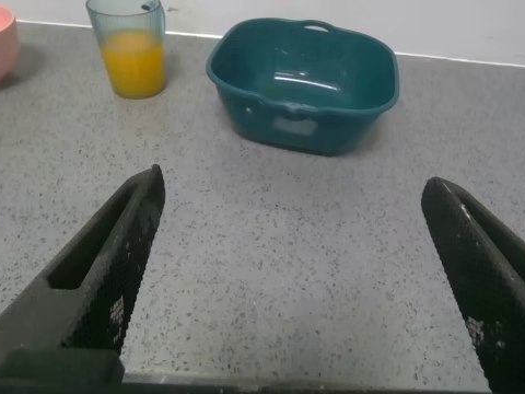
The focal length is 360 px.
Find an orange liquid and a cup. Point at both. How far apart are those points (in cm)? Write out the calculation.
Orange liquid: pixel (130, 49), depth ≈ 46.9 cm
Cup: pixel (128, 21), depth ≈ 44.4 cm
Offset in the image plane ≈ 2.6 cm
Depth offset = 46.9 − 44.4 = 2.5 cm
Straight-line distance = √(offset in the image plane² + depth offset²) = √(2.6² + 2.5²) = 3.6 cm
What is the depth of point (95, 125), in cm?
48.3
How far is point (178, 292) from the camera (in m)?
0.34
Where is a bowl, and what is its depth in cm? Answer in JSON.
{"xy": [303, 74], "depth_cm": 55.0}
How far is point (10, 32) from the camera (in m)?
0.49
